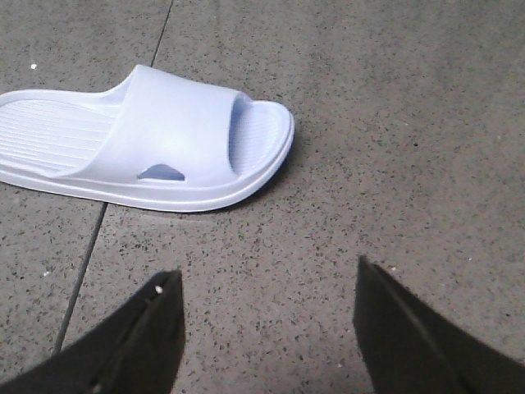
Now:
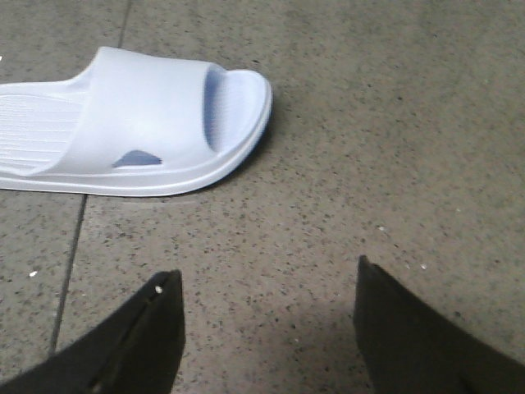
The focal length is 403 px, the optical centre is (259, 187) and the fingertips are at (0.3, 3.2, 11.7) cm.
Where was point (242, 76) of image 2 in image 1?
[267, 107]
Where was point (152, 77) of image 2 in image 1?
[184, 98]
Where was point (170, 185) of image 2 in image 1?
[189, 202]
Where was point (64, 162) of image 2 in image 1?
[90, 168]
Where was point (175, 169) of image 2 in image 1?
[196, 187]
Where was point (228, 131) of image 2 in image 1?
[250, 157]
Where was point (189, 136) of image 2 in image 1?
[213, 157]
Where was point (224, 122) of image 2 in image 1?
[247, 148]
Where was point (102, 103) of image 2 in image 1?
[135, 116]
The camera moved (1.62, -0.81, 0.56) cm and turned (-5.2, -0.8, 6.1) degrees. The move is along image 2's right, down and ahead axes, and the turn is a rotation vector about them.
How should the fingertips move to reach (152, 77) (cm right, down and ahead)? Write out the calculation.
Match in image 1: (184, 98)
Lens distortion: small
Corrected for the turn = (184, 98) rotated by (5.2, 0.8, -6.1) degrees = (177, 68)
Shift in x = 177 − 152 = 25 px
Pixels from centre = 177 − 259 = -82 px
Depth = (focal length × move right − pixels from centre × move ahead) ÷ shift = (403 × 1.62 − (-82) × 0.56) ÷ 25 = (652.86 − (-45.92)) ÷ 25 = 698.78 ÷ 25 = 28.0 cm
Right of the camera = (x − centre x) × depth ÷ focal length = (152 − 259) × 28.0 ÷ 403 = -7.4 cm
Down from the camera = (y − centre y) × depth ÷ focal length = (77 − 187) × 28.0 ÷ 403 = -7.6 cm
Offset = (right, down, depth) − fingertips = (-7.4, -7.6, 28.0) − (0.3, 3.2, 11.7) = (-7.7, -10.8, 16.3) cm
Between the fingers? no
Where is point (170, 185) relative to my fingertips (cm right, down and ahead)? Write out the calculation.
Match in image 1: (189, 202)
Lens distortion: small
Corrected for the turn = (189, 202) rotated by (5.2, 0.8, -6.1) degrees = (195, 173)
Shift in x = 195 − 170 = 25 px
Pixels from centre = 195 − 259 = -64 px
Depth = (focal length × move right − pixels from centre × move ahead) ÷ shift = (403 × 1.62 − (-64) × 0.56) ÷ 25 = (652.86 − (-35.84)) ÷ 25 = 688.7 ÷ 25 = 27.5 cm
Right of the camera = (x − centre x) × depth ÷ focal length = (170 − 259) × 27.5 ÷ 403 = -6.1 cm
Down from the camera = (y − centre y) × depth ÷ focal length = (185 − 187) × 27.5 ÷ 403 = -0.1 cm
Offset = (right, down, depth) − fingertips = (-6.1, -0.1, 27.5) − (0.3, 3.2, 11.7) = (-6.4, -3.3, 15.8) cm
Between the fingers? no
